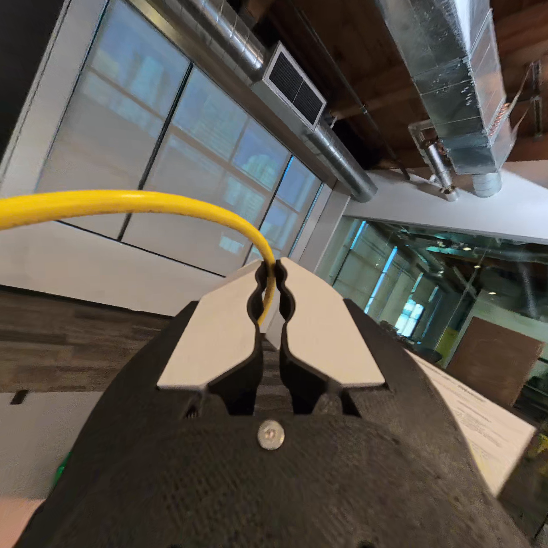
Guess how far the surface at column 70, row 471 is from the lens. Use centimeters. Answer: 4.8 cm
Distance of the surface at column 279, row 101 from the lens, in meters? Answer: 2.115 m
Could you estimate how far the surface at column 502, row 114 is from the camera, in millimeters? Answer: 1675 mm
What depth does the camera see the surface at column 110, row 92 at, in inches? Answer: 84.5 in
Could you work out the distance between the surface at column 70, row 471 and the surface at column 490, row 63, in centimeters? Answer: 232.1 cm
